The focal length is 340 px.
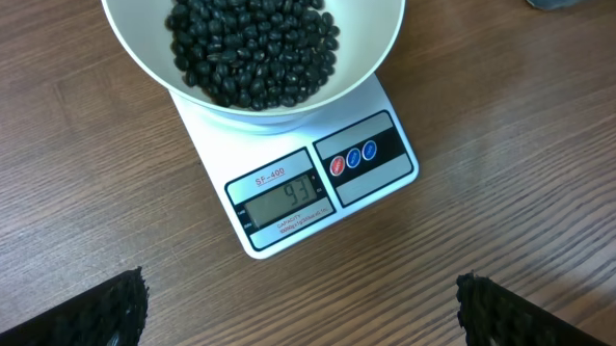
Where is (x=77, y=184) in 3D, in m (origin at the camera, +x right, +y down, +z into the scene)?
(-0.175, 0.009, 0.255)

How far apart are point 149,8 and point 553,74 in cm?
35.9

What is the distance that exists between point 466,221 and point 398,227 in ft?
0.206

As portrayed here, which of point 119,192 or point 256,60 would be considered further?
point 119,192

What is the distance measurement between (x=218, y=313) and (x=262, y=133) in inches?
5.51

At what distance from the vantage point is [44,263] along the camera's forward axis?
24.5 cm

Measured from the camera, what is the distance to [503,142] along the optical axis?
0.306 metres

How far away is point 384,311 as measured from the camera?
0.271 meters

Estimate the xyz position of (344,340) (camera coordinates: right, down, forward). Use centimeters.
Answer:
(2.9, 13.2, 26.4)

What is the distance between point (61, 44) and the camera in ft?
0.875

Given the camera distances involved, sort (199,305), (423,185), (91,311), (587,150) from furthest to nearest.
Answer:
(587,150) → (423,185) → (199,305) → (91,311)

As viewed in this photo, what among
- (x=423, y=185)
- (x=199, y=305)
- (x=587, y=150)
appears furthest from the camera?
(x=587, y=150)

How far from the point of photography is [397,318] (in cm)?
27.2

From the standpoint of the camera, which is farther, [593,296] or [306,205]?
[593,296]

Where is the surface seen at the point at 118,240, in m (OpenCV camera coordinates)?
(-0.142, 0.051, 0.253)

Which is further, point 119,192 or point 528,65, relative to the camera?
point 528,65

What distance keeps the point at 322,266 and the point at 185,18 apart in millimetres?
208

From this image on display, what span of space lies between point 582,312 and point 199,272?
328 millimetres

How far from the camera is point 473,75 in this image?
0.312 m

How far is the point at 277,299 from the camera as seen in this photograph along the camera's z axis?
0.262 metres

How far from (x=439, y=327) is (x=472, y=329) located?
8.16 inches

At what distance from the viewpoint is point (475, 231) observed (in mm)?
290

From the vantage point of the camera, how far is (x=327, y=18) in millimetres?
251
